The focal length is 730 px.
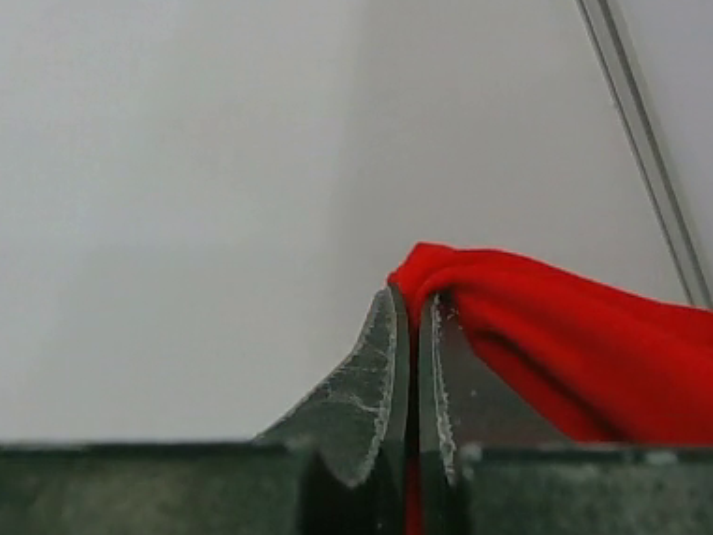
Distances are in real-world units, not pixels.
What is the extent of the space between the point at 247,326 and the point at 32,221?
0.236 meters

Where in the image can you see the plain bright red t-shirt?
(710, 376)

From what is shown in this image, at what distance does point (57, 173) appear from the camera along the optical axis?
2.353 feet

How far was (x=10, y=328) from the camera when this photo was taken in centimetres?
77.7

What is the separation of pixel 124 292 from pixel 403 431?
0.730 metres

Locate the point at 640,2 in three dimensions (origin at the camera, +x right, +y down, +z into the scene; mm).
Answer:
(259, -241, 629)

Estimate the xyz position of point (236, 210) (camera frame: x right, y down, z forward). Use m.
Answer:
(-0.120, -0.059, 0.753)

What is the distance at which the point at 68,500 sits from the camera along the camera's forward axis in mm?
35

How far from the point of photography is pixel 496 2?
692 millimetres

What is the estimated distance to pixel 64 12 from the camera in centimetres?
65.9

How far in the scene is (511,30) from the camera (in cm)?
70.5

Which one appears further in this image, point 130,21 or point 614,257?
point 614,257

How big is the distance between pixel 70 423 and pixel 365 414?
2.688ft

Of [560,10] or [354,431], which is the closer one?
[354,431]

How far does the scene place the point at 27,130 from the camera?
698 mm

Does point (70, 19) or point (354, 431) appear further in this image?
point (70, 19)

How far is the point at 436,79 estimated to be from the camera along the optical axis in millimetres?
719

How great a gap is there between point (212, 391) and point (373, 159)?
1.037ft
